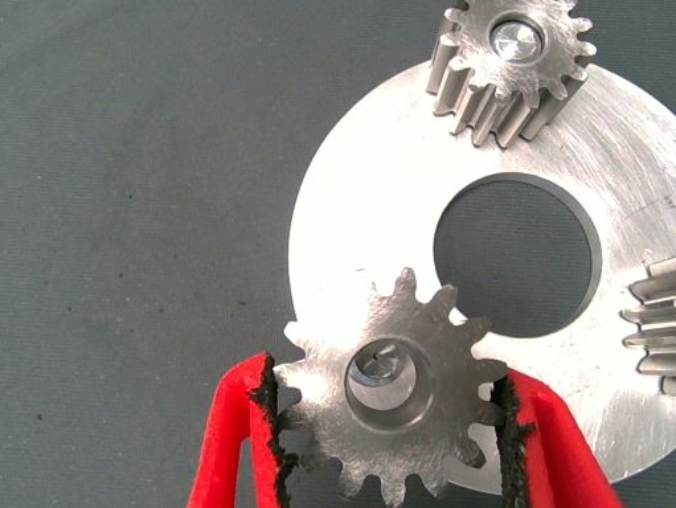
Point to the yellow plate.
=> I'd need a view that shows the yellow plate, and this one doesn't.
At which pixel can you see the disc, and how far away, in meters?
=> x=643, y=183, 0.158 m
